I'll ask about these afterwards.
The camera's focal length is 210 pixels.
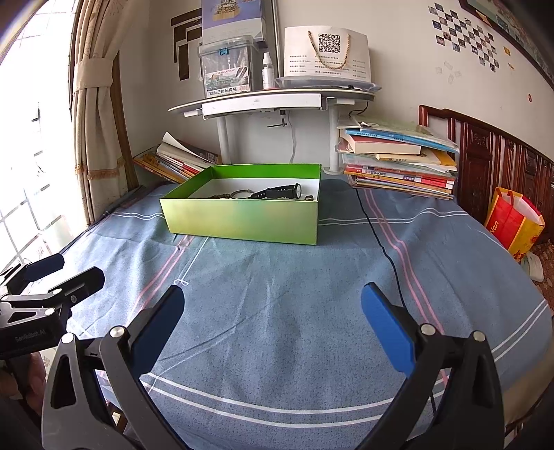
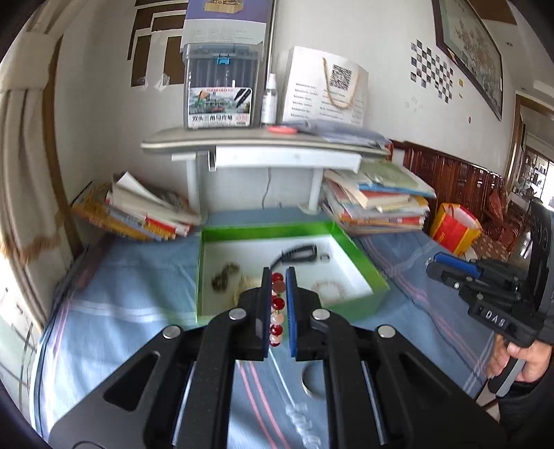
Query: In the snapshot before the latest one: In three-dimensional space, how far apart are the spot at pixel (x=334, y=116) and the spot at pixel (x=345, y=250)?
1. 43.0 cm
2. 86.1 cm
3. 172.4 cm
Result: 1.
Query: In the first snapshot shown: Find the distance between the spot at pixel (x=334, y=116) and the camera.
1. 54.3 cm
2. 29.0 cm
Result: 1.
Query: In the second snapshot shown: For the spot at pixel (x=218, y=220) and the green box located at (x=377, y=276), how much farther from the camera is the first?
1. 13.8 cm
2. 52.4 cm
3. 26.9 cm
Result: 3.
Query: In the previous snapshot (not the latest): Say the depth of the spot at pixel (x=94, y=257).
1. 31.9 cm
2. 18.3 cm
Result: 1.
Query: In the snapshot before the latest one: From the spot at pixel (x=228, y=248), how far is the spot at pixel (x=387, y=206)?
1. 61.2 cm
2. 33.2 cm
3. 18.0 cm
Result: 2.
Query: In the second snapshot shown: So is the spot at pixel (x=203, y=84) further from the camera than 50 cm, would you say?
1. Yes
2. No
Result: 2.
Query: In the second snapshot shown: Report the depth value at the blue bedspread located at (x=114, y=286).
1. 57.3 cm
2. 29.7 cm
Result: 2.
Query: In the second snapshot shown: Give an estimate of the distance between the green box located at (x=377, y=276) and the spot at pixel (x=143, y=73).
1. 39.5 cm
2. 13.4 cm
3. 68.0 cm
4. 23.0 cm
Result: 3.
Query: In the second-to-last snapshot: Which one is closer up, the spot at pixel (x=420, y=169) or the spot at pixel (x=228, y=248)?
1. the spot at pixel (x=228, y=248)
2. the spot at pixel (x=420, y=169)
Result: 1.
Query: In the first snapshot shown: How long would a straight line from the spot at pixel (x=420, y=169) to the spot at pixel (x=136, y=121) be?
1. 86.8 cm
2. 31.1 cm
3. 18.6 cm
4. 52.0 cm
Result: 1.
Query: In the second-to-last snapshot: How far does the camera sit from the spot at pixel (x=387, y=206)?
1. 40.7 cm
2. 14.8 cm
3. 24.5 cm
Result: 1.
